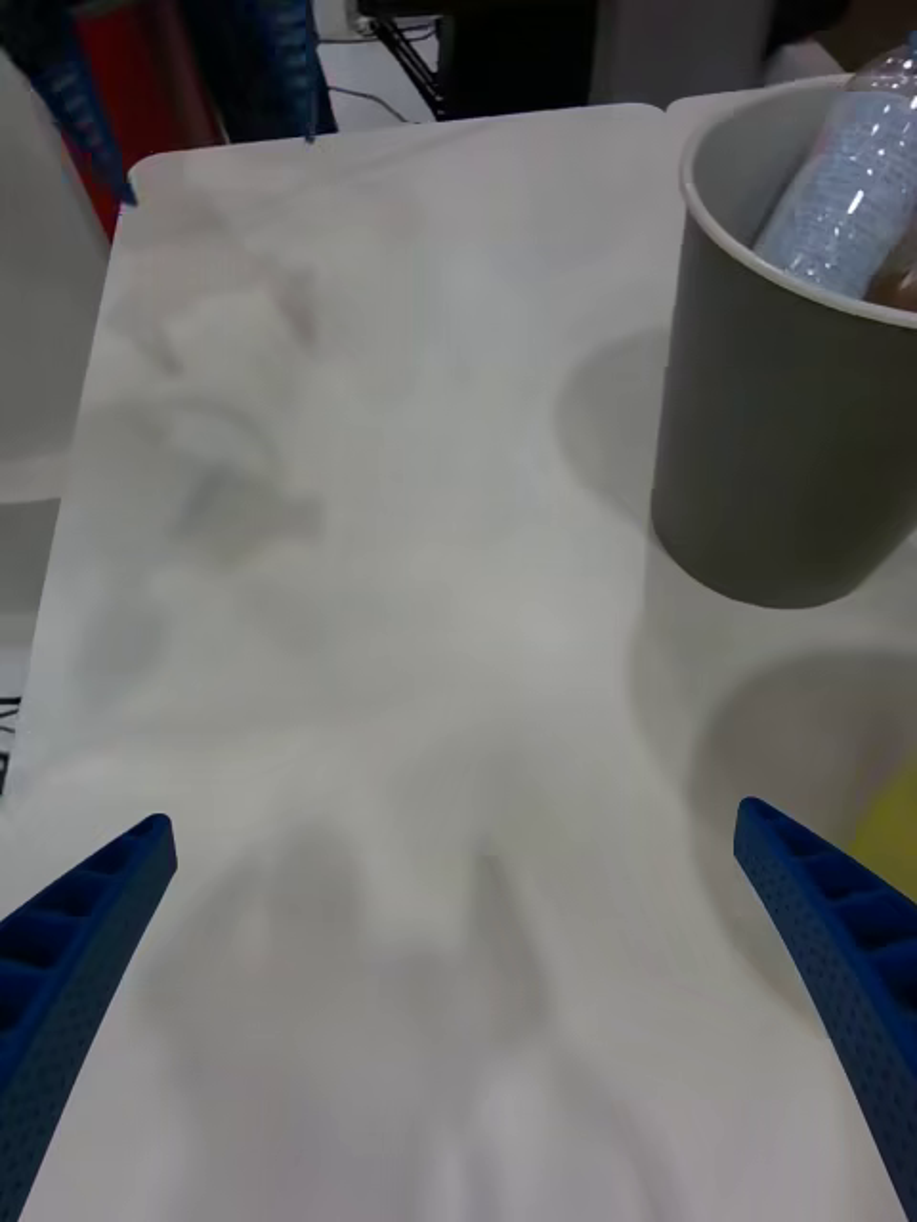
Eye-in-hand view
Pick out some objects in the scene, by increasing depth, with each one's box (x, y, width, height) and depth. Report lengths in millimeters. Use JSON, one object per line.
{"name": "clear plastic bottle", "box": [755, 32, 162, 266], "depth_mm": 346}
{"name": "gray trash bin", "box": [651, 82, 266, 525], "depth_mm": 374}

